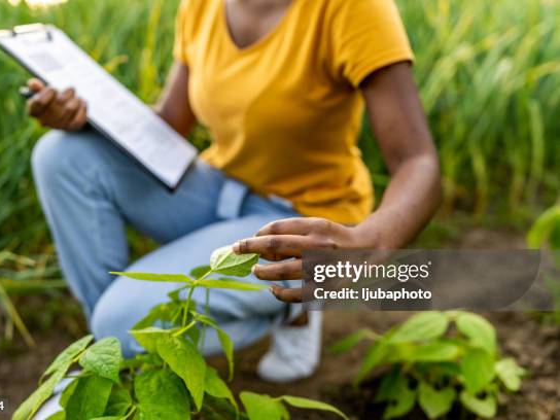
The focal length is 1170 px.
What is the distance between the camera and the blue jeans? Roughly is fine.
1.6m
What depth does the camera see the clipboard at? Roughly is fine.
1.5m
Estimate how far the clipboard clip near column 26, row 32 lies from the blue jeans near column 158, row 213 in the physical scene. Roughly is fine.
0.3m
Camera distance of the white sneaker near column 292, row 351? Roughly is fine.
1.6m
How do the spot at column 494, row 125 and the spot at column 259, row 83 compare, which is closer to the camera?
the spot at column 259, row 83
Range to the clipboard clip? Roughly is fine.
1.5m
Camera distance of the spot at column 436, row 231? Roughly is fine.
2.1m
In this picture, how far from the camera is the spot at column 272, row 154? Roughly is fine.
1.5m
